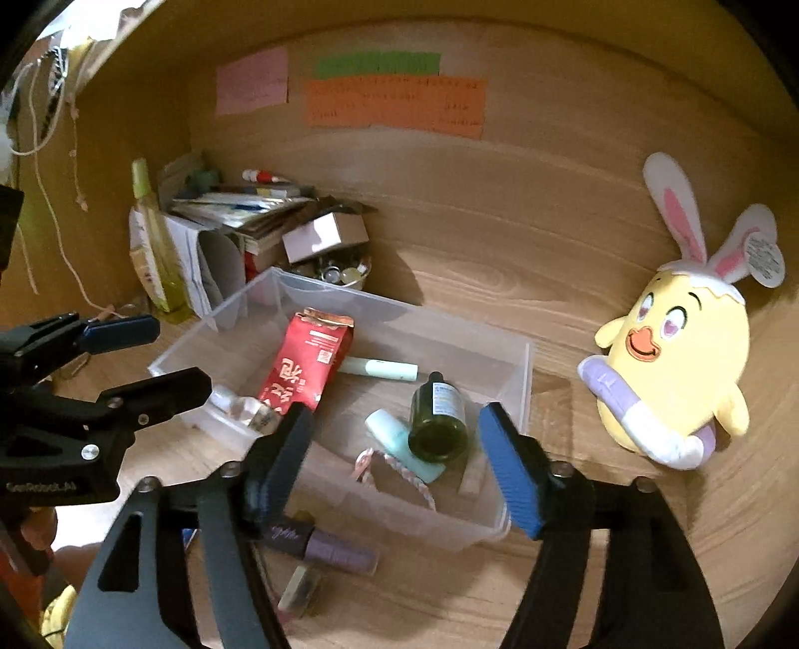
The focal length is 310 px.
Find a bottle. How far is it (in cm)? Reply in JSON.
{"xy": [439, 436], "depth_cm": 19.8}
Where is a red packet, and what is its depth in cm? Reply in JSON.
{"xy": [317, 341], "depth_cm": 26.5}
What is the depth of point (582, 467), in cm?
21.7
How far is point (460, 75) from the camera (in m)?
0.218
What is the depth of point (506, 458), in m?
0.089
